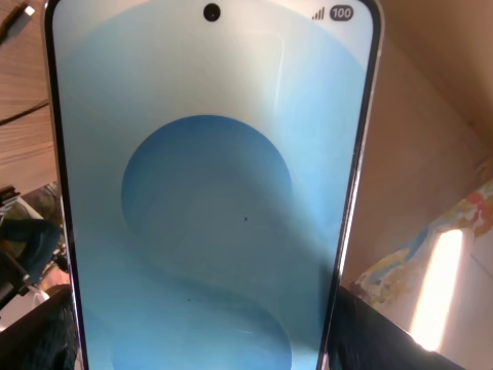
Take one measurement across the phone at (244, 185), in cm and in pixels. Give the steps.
True size ≈ 7.2 cm
Endpoints: (61, 185), (355, 185)
Size in the image = 355 − 61 = 294 px
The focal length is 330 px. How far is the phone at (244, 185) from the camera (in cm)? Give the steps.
Depth = focal length × true size ÷ size in the image = 330 × 7.2 ÷ 294 = 8.1 cm
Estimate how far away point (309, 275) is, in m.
0.088
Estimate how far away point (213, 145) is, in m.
0.078
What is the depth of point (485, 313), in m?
1.944
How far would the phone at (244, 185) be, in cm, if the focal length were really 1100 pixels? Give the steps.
Depth = focal length × true size ÷ size in the image = 1100 × 7.2 ÷ 294 = 26.9 cm
